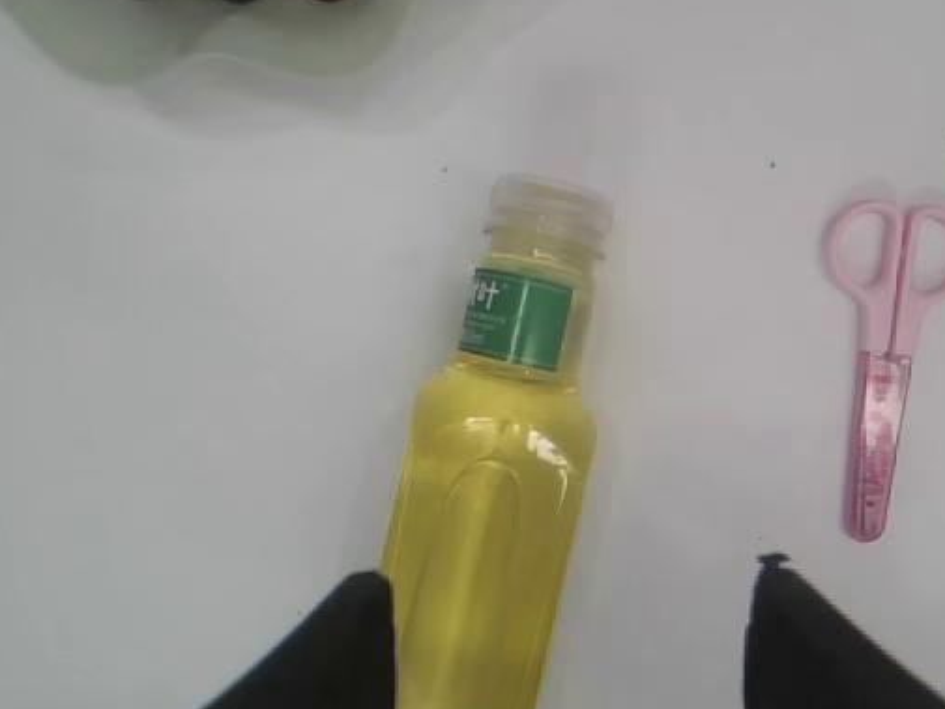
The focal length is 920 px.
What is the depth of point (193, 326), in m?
0.325
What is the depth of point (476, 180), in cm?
32.6
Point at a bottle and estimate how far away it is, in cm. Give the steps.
Location: (498, 558)
Edge pixels: (396, 487), (580, 525)
Size in pixels = √((580 − 396)² + (525 − 487)²) = 188 px
Physical size ≈ 5.8 cm
Distance from the camera = focal length × physical size / size in pixels = 920 × 5.8 / 188 = 28.4 cm
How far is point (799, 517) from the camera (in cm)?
33.9
